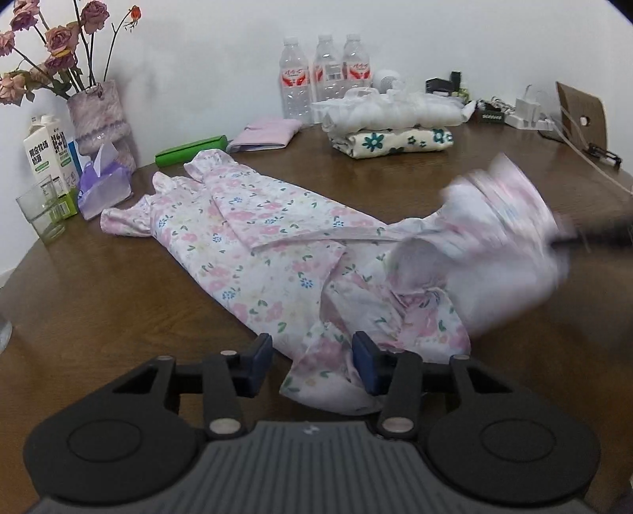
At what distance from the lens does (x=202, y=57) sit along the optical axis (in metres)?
0.505

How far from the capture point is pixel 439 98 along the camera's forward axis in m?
0.375

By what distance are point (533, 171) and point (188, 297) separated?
51.2 cm

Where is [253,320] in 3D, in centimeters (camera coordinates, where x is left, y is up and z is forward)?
(3.8, -3.3, 18.3)

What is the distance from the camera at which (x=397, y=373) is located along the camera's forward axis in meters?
0.083

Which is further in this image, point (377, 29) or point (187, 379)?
point (377, 29)

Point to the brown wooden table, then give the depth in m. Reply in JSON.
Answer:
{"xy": [99, 308], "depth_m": 0.218}

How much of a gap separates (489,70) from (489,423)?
3.104 feet

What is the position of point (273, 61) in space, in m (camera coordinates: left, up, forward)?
(0.090, 0.469, 0.543)

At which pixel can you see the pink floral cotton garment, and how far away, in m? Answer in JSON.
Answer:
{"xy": [253, 237], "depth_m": 0.247}

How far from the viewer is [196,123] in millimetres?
598

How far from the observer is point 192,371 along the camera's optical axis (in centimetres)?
8.9

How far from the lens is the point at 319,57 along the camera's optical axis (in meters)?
0.541

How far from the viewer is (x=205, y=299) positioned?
21.6 centimetres

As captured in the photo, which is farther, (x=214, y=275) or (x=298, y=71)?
(x=298, y=71)

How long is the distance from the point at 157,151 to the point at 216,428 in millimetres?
738

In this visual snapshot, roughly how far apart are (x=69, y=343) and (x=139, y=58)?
0.642 meters

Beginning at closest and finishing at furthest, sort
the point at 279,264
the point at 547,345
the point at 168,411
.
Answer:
the point at 168,411
the point at 547,345
the point at 279,264

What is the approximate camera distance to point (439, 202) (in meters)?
0.294
